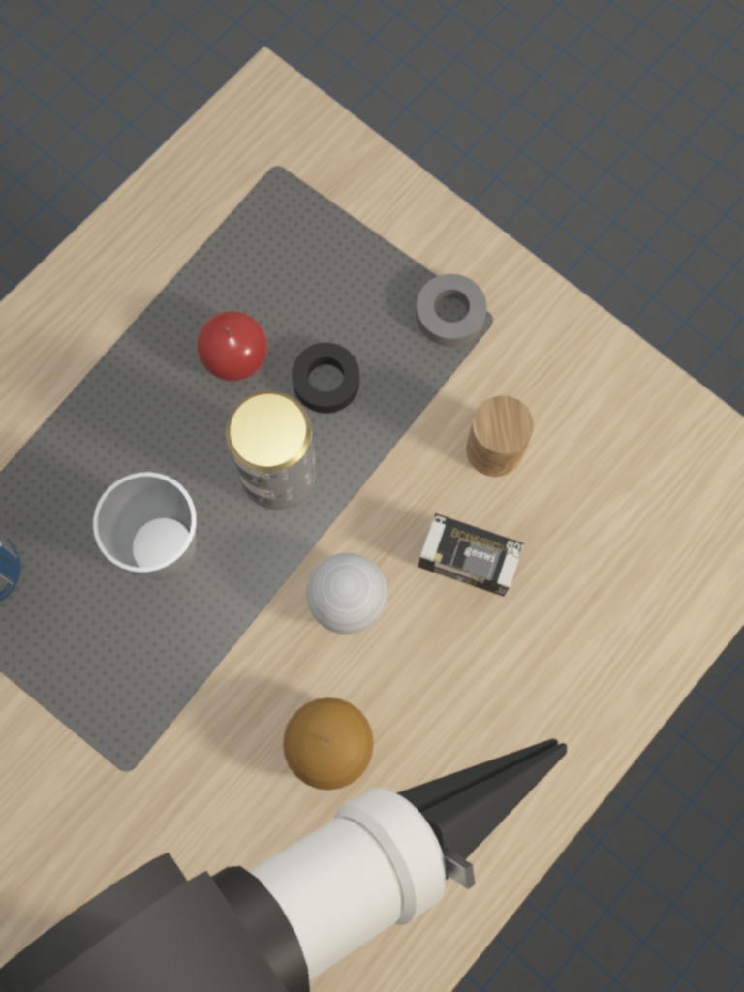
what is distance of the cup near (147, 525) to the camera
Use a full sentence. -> The range from the camera to the cup near (147, 525) is 105.7 centimetres.
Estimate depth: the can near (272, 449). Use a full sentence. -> The camera is separated from the can near (272, 449) by 95.2 centimetres.
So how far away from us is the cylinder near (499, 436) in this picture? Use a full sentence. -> The photo places the cylinder near (499, 436) at a depth of 101.2 centimetres.
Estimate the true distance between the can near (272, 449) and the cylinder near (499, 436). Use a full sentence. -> The Euclidean distance from the can near (272, 449) to the cylinder near (499, 436) measures 19.0 centimetres.
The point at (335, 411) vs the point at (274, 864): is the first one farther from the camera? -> Yes
